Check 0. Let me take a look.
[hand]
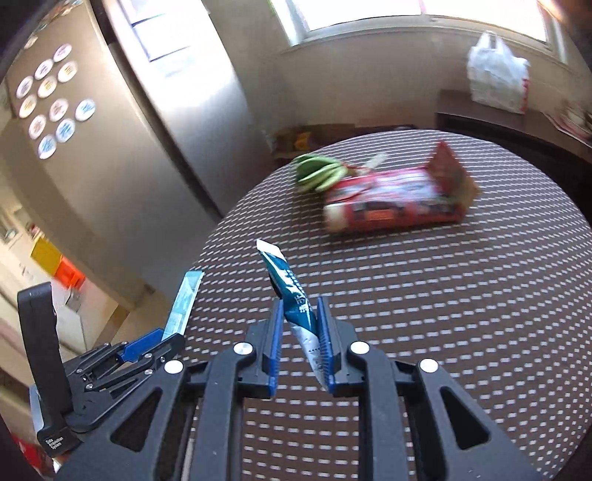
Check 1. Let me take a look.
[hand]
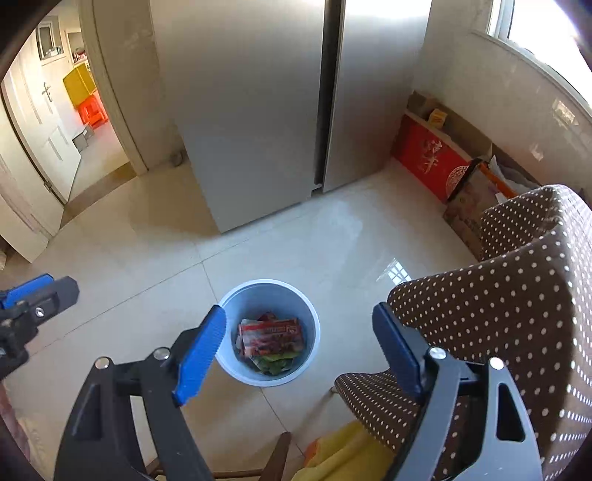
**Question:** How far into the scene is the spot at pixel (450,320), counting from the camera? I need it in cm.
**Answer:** 16.6

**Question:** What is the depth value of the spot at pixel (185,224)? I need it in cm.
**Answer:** 92.3

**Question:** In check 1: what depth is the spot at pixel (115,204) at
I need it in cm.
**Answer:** 99.4

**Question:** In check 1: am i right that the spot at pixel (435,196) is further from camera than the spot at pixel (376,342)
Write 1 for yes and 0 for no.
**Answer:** 1

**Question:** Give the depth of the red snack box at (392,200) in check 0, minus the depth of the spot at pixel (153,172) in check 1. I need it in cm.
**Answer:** -89.2

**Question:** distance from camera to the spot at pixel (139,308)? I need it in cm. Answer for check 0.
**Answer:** 133.4

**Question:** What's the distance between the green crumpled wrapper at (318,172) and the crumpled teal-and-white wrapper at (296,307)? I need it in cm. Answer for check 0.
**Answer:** 19.6

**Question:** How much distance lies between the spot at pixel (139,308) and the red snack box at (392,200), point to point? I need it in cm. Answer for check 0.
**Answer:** 175.7

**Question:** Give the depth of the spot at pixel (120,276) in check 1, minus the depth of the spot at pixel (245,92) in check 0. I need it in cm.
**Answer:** -53.9

